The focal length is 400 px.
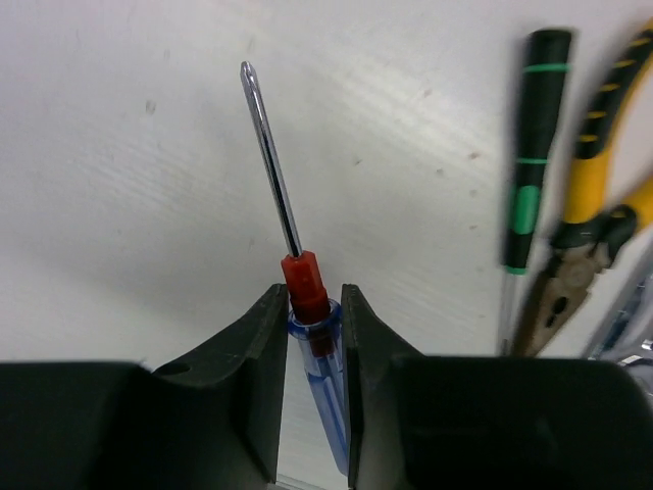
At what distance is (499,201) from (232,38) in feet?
0.430

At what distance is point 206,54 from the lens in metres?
0.153

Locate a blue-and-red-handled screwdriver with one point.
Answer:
(304, 281)

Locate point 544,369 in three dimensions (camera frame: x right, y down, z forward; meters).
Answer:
(0.018, 0.010, 0.033)

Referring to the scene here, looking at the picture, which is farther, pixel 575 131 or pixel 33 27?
pixel 575 131

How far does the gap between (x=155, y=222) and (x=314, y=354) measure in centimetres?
8.8

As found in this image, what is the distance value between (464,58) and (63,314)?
0.204m

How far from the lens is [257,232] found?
0.173 m

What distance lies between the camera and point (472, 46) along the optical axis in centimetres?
16.0

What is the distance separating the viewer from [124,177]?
16.2 cm

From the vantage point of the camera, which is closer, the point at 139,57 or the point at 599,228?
the point at 139,57

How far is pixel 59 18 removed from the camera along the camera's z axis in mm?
146

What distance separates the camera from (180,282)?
176 mm

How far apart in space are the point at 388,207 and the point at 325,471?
0.467 feet

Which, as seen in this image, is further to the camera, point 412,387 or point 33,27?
point 33,27

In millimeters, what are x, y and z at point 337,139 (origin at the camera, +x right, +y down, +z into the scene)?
(3, -46, 165)

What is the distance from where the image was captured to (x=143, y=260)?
0.564ft

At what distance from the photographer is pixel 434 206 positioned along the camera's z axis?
0.176 meters
